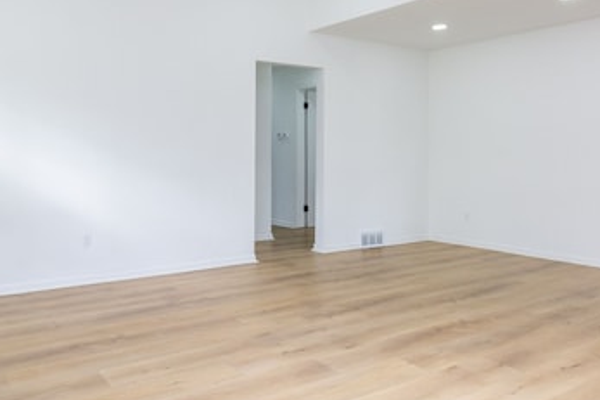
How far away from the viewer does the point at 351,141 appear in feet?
20.4

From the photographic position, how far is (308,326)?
3.54 metres

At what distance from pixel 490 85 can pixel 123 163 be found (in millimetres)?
4207

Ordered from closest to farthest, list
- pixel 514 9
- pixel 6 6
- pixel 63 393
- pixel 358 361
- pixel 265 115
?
pixel 63 393
pixel 358 361
pixel 6 6
pixel 514 9
pixel 265 115

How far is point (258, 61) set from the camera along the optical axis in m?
5.42

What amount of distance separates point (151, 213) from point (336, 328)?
7.01 ft

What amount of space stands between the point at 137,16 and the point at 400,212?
3828 mm

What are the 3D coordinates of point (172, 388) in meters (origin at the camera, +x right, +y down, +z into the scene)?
(-0.60, 0.87, 2.56)

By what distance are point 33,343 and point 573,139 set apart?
5.23 m

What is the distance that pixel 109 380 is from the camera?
2.63 m

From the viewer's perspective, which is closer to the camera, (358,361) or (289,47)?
(358,361)

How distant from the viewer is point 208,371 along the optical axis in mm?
2780

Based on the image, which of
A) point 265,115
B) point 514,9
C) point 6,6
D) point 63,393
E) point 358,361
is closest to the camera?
point 63,393

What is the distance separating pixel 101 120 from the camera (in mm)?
4491

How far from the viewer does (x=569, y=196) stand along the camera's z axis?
19.1 feet

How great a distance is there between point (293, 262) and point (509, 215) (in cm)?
254

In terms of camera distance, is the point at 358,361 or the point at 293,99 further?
the point at 293,99

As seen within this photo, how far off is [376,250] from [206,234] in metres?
2.07

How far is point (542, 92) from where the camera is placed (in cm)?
597

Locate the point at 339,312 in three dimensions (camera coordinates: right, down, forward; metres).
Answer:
(0.26, 0.77, 3.86)

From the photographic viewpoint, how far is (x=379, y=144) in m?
6.52

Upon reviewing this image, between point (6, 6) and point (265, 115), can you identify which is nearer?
point (6, 6)

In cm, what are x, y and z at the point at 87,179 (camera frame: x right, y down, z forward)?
(-180, -18, 446)
